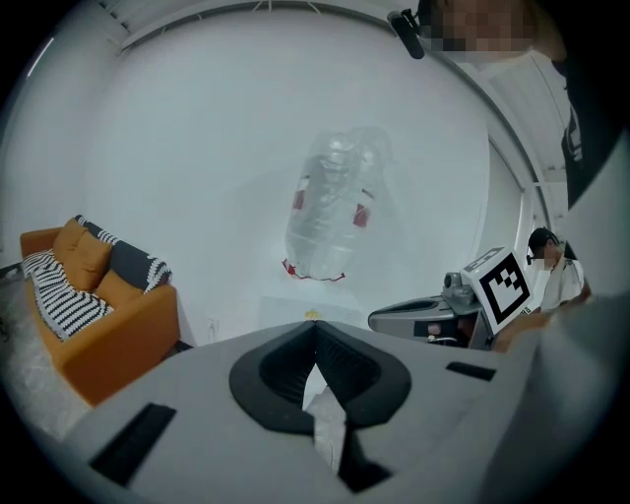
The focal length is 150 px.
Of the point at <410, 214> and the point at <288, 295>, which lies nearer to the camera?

the point at <288, 295>

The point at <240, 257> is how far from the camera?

roughly 63.0 cm

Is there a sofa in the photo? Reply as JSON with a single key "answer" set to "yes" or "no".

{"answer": "yes"}

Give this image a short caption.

Gripper facing a clear plastic bag

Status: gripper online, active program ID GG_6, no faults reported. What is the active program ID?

The active program ID is GG_6.

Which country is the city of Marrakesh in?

Morocco

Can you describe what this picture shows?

A fisheye view over a grey gripper with black jaws shows a clear plastic bag against a white wall, an orange sofa on the left, and people on the right.

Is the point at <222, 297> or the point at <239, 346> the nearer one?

the point at <239, 346>

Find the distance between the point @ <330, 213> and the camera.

roughly 37.2 cm

